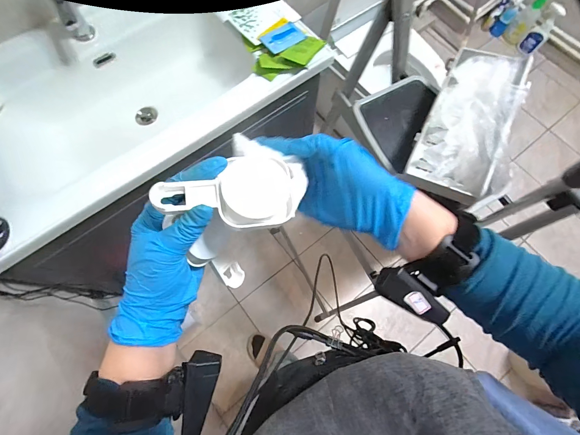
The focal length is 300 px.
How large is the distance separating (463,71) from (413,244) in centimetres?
46.0

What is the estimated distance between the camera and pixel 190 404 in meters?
0.27

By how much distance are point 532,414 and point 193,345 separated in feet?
4.05

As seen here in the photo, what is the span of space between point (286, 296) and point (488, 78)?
107.8 cm

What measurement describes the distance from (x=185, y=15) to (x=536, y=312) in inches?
38.12

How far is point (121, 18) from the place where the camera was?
30.38 inches

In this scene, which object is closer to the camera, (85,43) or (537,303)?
(537,303)

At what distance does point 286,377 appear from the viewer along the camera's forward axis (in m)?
0.40

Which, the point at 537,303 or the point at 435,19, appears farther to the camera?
the point at 435,19

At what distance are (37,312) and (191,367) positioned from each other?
63.2 centimetres

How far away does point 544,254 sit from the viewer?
4.374 ft

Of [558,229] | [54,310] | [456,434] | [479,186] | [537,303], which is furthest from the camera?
[558,229]

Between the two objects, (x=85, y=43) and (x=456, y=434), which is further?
(x=85, y=43)

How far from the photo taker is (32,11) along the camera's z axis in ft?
2.31

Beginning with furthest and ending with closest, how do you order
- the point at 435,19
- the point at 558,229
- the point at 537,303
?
the point at 435,19 > the point at 558,229 > the point at 537,303

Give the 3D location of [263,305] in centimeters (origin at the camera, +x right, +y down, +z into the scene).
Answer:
(-11.9, 39.1, 132.7)

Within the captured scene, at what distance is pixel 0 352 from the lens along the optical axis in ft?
1.79

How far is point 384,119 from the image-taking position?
57.9 cm

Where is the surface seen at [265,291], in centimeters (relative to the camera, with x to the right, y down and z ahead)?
(-11.0, 33.4, 134.2)

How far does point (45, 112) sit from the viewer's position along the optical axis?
747 millimetres

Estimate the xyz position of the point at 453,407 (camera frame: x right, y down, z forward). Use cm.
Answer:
(12.1, 14.1, 22.0)

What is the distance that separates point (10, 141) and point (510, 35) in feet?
7.03

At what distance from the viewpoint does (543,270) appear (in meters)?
0.26
